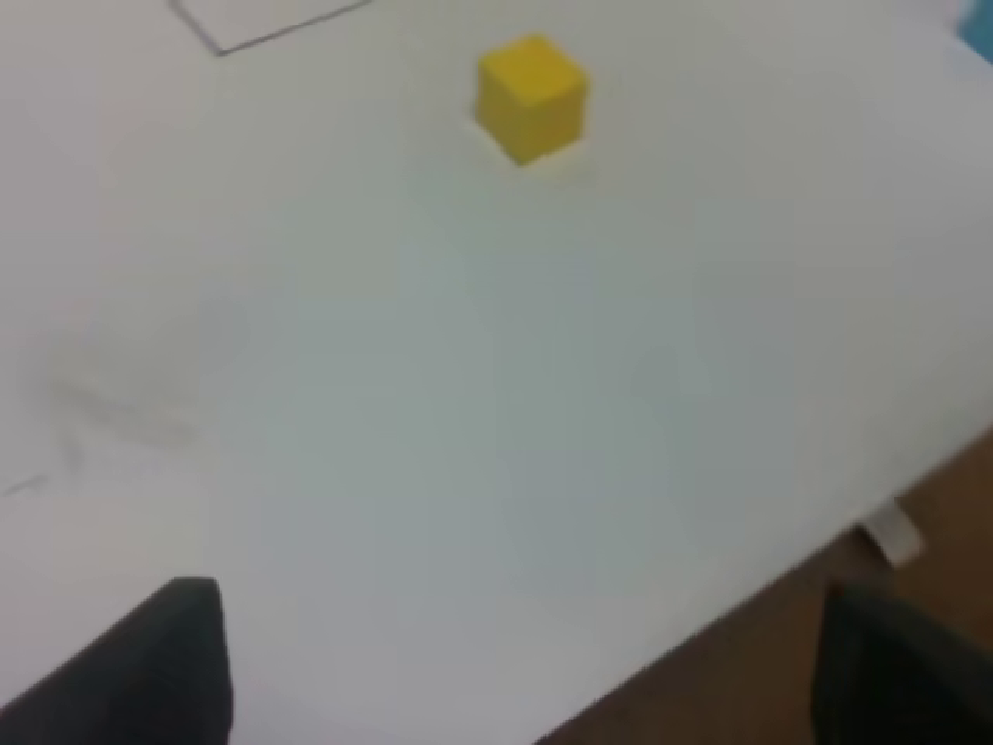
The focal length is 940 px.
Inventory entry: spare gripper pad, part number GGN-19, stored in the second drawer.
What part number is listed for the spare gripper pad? GGN-19
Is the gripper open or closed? Open
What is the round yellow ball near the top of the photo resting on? It isn't a ball but a yellow cube, and it rests on a whitish surface.
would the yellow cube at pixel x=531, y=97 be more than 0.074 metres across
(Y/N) N
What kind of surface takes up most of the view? A smooth, whitish-grey tabletop takes up most of the view.
